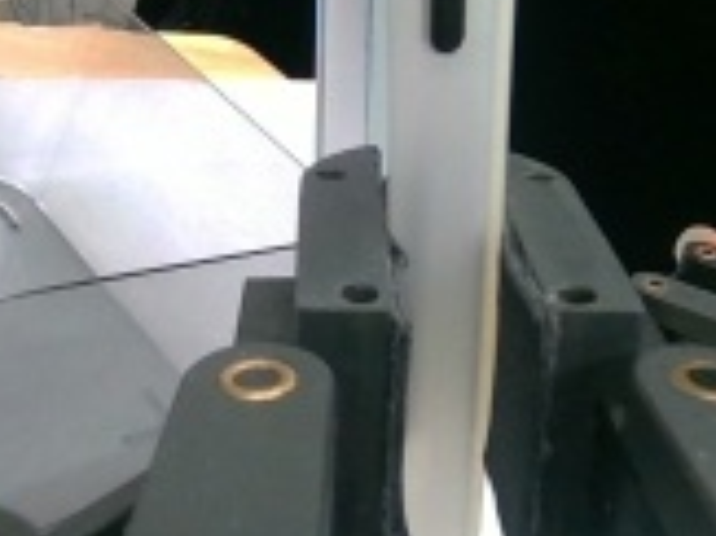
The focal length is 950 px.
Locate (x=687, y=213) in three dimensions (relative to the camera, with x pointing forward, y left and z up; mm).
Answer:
(1266, -433, 75)

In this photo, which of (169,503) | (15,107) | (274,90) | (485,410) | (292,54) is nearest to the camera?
(169,503)

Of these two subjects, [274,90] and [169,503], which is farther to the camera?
[274,90]

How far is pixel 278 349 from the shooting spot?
3.05 inches

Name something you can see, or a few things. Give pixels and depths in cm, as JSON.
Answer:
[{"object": "case", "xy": [432, 46], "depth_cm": 8.0}]

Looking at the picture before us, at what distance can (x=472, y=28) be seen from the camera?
0.08 m

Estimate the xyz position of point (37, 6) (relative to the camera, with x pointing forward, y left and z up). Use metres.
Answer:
(0.352, 0.123, 0.100)

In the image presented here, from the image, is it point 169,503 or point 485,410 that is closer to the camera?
point 169,503

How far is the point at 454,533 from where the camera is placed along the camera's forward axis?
3.76 inches

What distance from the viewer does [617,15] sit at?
1.30 meters

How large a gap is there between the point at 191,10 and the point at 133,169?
125.5 centimetres

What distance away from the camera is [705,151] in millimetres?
1243

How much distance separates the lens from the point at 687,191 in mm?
1263

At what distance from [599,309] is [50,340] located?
16.0 cm

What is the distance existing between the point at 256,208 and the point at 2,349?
0.411 ft

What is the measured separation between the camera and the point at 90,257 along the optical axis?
14.78 inches

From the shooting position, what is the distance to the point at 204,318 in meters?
0.26

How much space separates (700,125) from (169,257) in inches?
41.30
